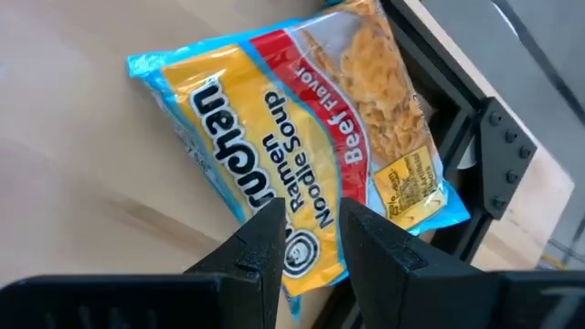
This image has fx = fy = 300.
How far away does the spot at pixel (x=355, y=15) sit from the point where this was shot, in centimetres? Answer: ~13 cm.
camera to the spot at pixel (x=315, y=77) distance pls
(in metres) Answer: ~0.13 m.
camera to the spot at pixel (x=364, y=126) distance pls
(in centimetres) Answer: ~14 cm.
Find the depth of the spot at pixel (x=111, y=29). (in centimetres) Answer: ~13 cm.
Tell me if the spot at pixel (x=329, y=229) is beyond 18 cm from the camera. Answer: No.
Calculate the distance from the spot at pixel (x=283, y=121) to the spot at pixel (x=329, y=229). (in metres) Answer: ~0.06 m.
